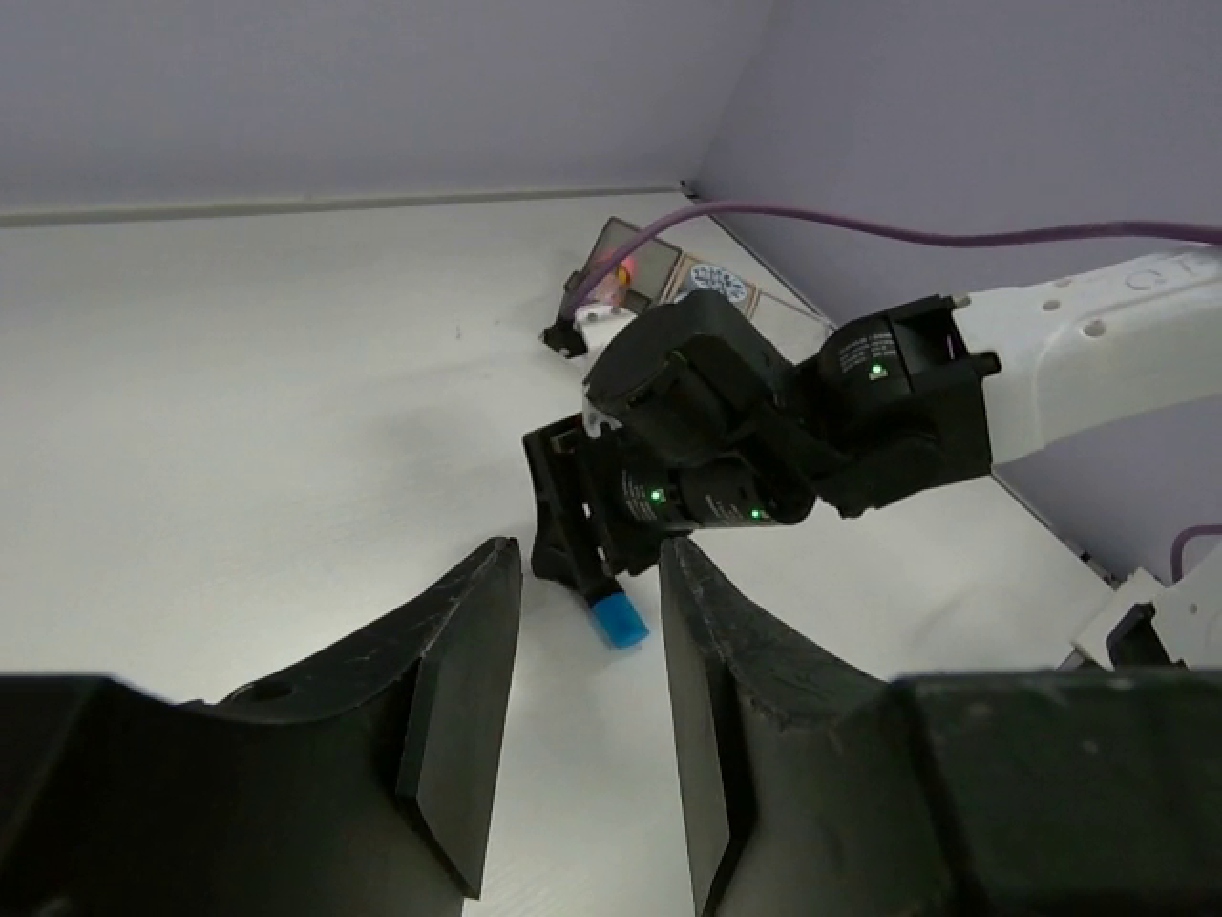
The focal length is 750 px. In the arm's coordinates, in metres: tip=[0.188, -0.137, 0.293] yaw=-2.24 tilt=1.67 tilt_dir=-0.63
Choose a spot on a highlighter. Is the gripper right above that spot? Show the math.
Highlighter: at (617, 621)
Where the gripper would land: below the image
Gap right in the image ≈ 0.099 m
Gap up in the image ≈ 0.167 m
Image right, in the arm's axes = (cos(yaw), sin(yaw)) = (cos(-2.24), sin(-2.24)) = (-0.620, -0.784)
Image up, in the arm's axes = (-sin(yaw), cos(yaw)) = (0.784, -0.620)
Move = gap right × image right + gap up × image up = 0.099 × (-0.620, -0.784) + 0.167 × (0.784, -0.620) = (0.070, -0.181) m
New position = tip + move = (0.188, -0.137) + (0.070, -0.181) = (0.258, -0.318) m
Distance to move = √(0.070² + (-0.181)²) = 0.194 m
Lined up (within 0.02 m)? 0.194 ≥ 0.02, so no
